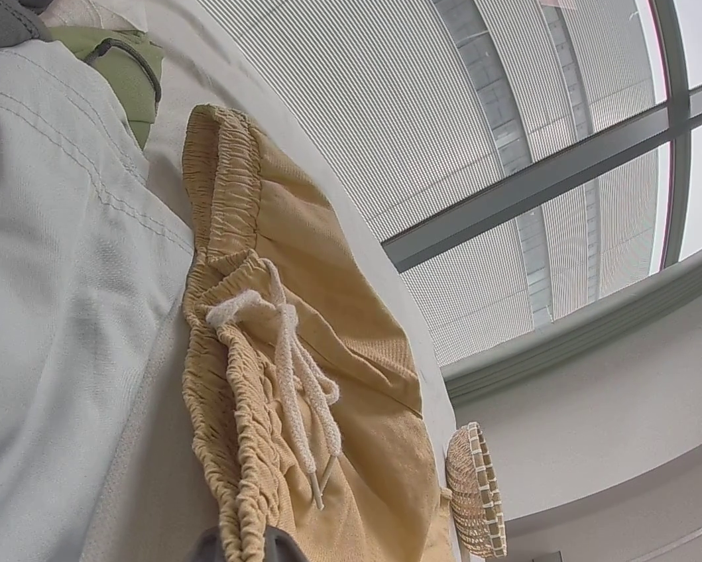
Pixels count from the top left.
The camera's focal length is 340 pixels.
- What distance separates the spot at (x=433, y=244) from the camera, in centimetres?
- around 148.8 centimetres
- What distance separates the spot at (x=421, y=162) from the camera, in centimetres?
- around 136.6 centimetres
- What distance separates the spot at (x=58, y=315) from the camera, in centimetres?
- around 7.6 centimetres
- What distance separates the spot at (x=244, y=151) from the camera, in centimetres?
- around 20.6 centimetres
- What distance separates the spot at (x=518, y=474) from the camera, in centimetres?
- around 174.0 centimetres
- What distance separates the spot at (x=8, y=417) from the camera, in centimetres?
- around 4.8 centimetres
